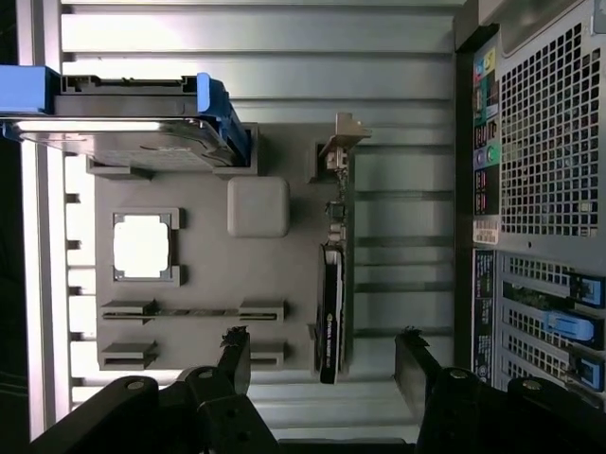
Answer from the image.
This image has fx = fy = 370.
Input: Determine whether point <340, 279> or point <443, 344> is closer to the camera. Format: JSON
Output: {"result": "point <340, 279>"}
Input: From where the camera stands, is point <19, 126> or point <174, 399> closer? Format: JSON
Output: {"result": "point <174, 399>"}
Input: farther from camera: point <507, 119> than point <232, 190>? Format: JSON
Output: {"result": true}
Input: How far is point <274, 302> from me, looking through this camera (cm)? Format: JSON
Output: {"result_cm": 31.0}
Input: how far is it point <443, 344> to point <174, 399>
In cm, please. Format: JSON
Output: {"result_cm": 27.8}
Input: How far is point <19, 126> from point <340, 279> (cm)? Format: JSON
Output: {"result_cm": 18.5}
Input: How far would I have to move to get from point <507, 119> to point <232, 190> in a straight line (cm)? Format: JSON
Output: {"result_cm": 20.0}
